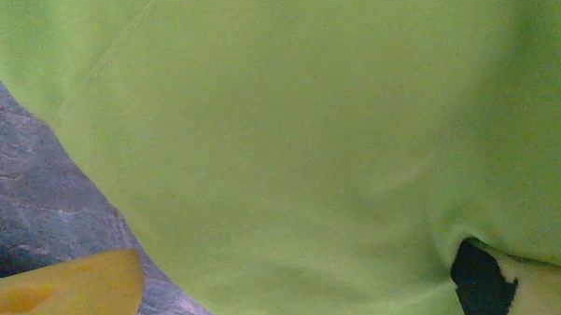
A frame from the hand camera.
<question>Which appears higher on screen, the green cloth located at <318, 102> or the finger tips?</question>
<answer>The green cloth located at <318, 102></answer>
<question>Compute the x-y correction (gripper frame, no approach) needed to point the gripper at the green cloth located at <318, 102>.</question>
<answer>Right 0.4 cm / up 3.9 cm</answer>
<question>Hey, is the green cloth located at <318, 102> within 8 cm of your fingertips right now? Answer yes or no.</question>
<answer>Yes</answer>
